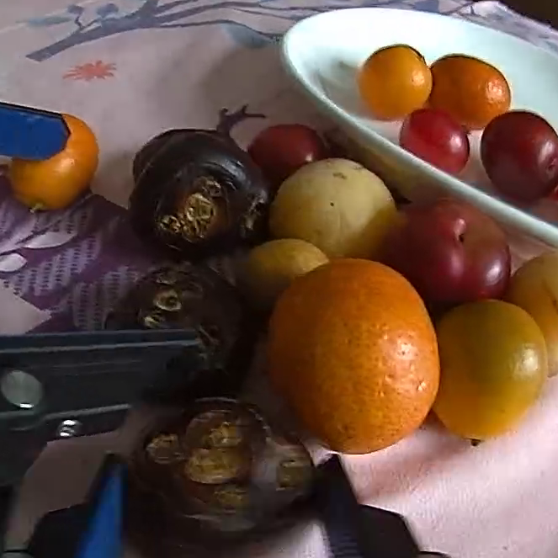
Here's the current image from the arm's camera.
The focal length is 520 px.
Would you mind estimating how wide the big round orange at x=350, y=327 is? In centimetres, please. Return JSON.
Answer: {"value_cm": 3.8}
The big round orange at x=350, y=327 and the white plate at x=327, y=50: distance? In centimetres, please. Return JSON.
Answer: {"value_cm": 22.0}
